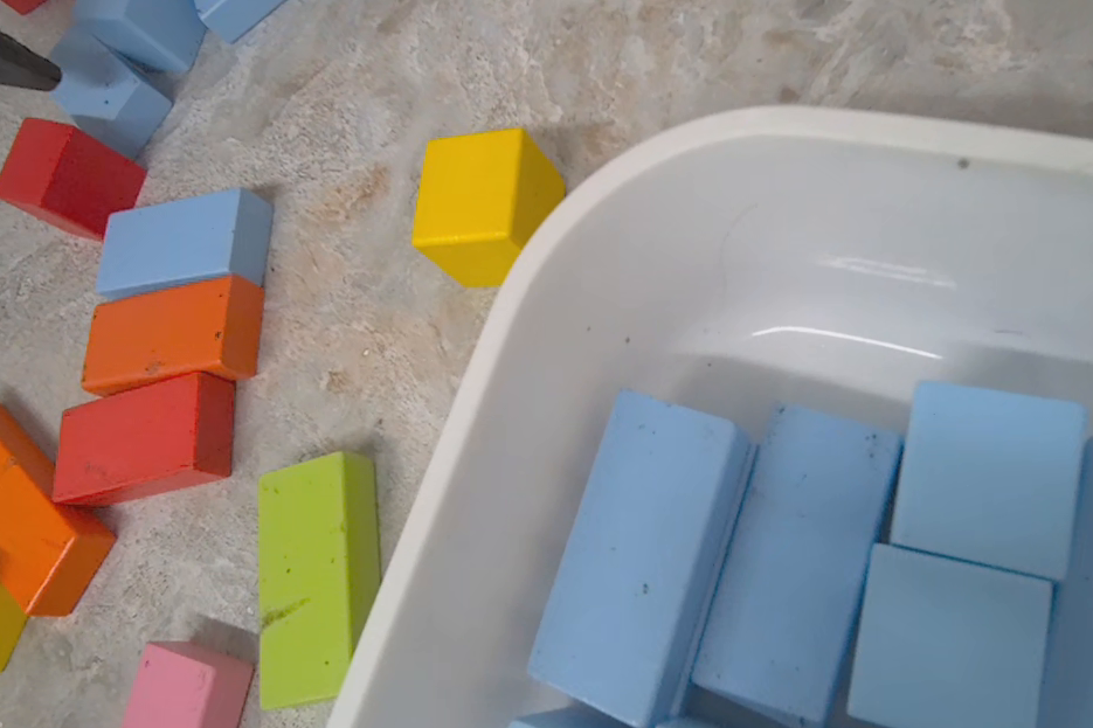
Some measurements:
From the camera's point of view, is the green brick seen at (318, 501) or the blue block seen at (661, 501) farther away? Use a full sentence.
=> Between the green brick seen at (318, 501) and the blue block seen at (661, 501), the one that lies farther from the camera is the green brick.
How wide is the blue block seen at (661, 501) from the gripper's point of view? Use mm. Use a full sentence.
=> Measured across, the blue block seen at (661, 501) comes to 32 mm.
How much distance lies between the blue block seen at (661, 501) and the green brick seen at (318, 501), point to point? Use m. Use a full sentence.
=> The blue block seen at (661, 501) and the green brick seen at (318, 501) are 0.108 m apart.
